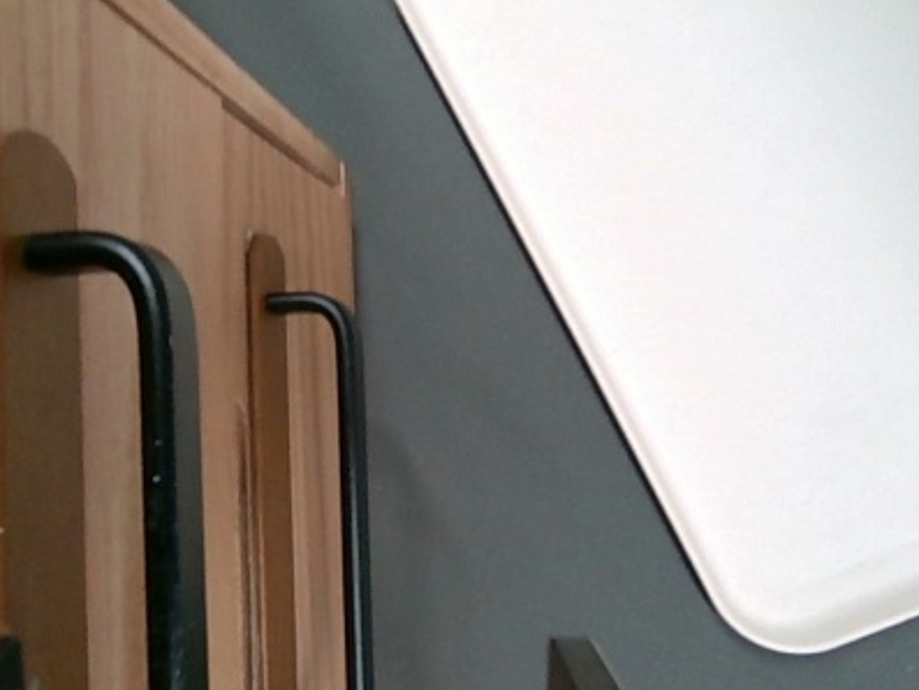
Aligning the TCP with the tray at (x=741, y=33) requires a shift to the right.
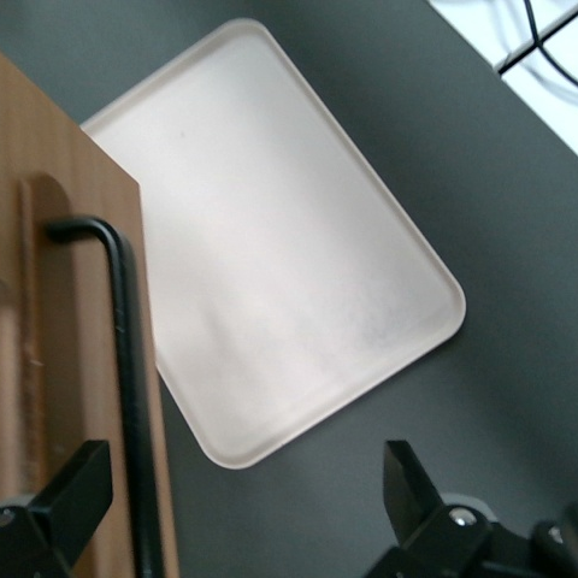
Aligning the TCP with the tray at (x=296, y=285) requires a shift to the right.
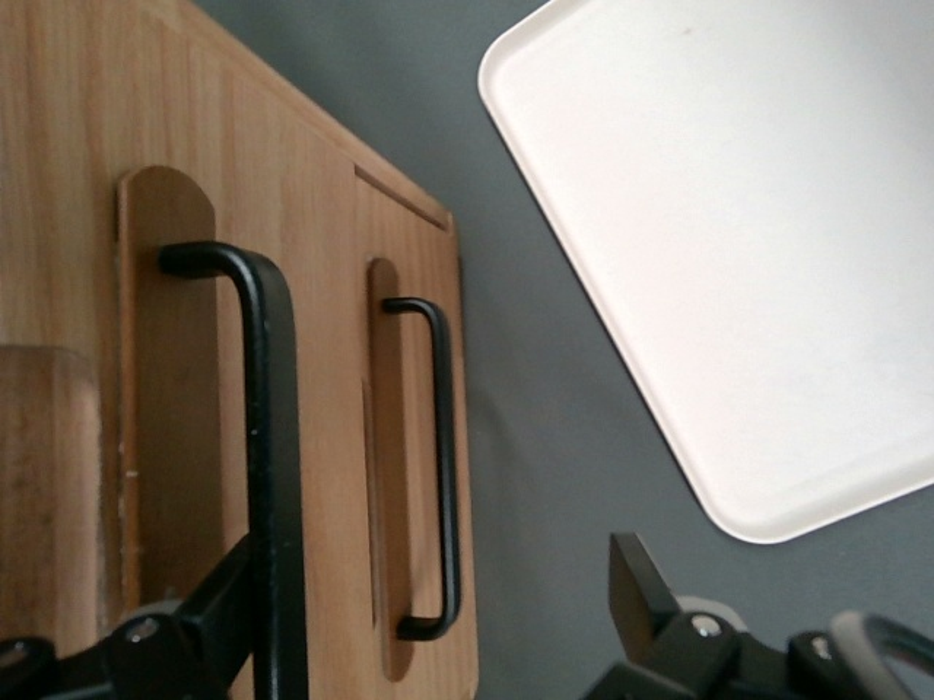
Aligning the TCP with the tray at (x=724, y=156) requires a shift to the right.
